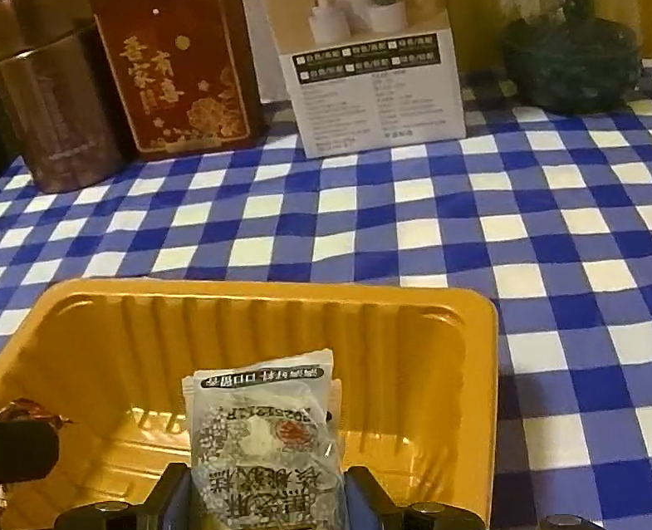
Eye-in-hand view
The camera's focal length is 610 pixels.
### Which sits further from the lens, the point at (29, 521) or the pale printed snack packet seen at (264, 488)?
the point at (29, 521)

### Depth difference? the point at (610, 188) vs. the point at (242, 293). Roughly is fine. Write numbers in words.
thirteen centimetres

### Give the depth of the point at (209, 241) relative to the camera. Roughly is fine. Write numbers in words.
forty-three centimetres

### From where this photo was taken, how far away is the point at (434, 262)? Roughly is fine. Write numbers in words.
thirty-seven centimetres

### Could you estimate how far the point at (492, 431) is from the camera? Roughly is fine. Write numbers in words.
twenty centimetres

### Can you measure the point at (434, 262) to the pale printed snack packet seen at (264, 488)? Roughly is fine. Write numbers in words.
twenty-five centimetres

### what depth is the point at (269, 66) at
Roughly is fine. Write numbers in words.
fifty-seven centimetres

### how far away is the point at (610, 188) from the point at (269, 66)
Roughly is fine. Write numbers in words.
thirty-three centimetres

